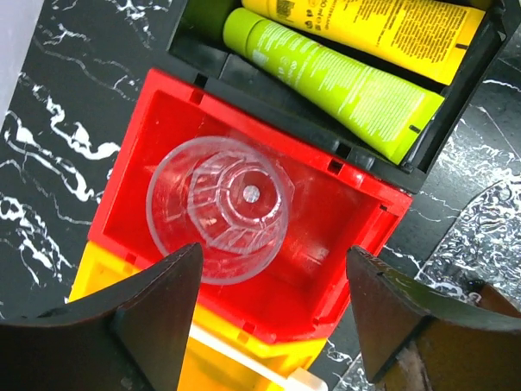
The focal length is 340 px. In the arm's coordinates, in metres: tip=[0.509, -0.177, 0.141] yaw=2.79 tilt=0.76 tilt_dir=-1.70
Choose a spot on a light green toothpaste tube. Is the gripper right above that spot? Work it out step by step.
Light green toothpaste tube: at (384, 108)
Spot straight below the gripper: (306, 215)
Error right in the picture ≈ 0.052 m
Error up in the picture ≈ 0.074 m
Picture right, in the arm's axes = (cos(yaw), sin(yaw)) = (cos(2.79), sin(2.79)) = (-0.939, 0.344)
Picture up, in the arm's axes = (-sin(yaw), cos(yaw)) = (-0.344, -0.939)
Move = error right · picture right + error up · picture up = 0.052 · (-0.939, 0.344) + 0.074 · (-0.344, -0.939) = (-0.074, -0.052) m
Goal = tip + move = (0.509, -0.177) + (-0.074, -0.052) = (0.435, -0.229) m
Distance to move = √((-0.074)² + (-0.052)²) = 0.090 m
Lined up (within 0.02 m)? 0.090 ≥ 0.02, so no
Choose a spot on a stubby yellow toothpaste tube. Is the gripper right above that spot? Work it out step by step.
Stubby yellow toothpaste tube: at (424, 36)
Spot straight below the gripper: (306, 215)
Error right in the picture ≈ 0.073 m
Error up in the picture ≈ 0.115 m
Picture right, in the arm's axes = (cos(yaw), sin(yaw)) = (cos(2.79), sin(2.79)) = (-0.939, 0.344)
Picture up, in the arm's axes = (-sin(yaw), cos(yaw)) = (-0.344, -0.939)
Move = error right · picture right + error up · picture up = 0.073 · (-0.939, 0.344) + 0.115 · (-0.344, -0.939) = (-0.108, -0.083) m
Goal = tip + move = (0.509, -0.177) + (-0.108, -0.083) = (0.401, -0.260) m
Distance to move = √((-0.108)² + (-0.083)²) = 0.136 m
Lined up (within 0.02 m)? 0.136 ≥ 0.02, so no
